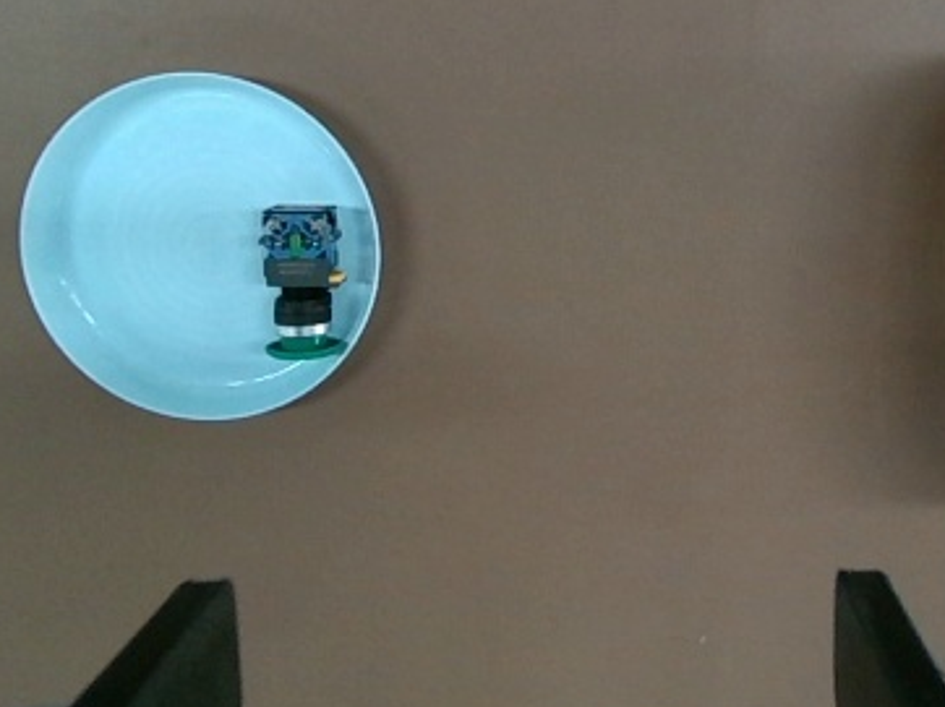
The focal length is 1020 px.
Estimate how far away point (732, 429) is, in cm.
56.6
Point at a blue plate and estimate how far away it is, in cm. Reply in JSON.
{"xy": [155, 183], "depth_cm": 52.9}
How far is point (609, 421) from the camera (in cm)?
56.2
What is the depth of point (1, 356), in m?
0.545
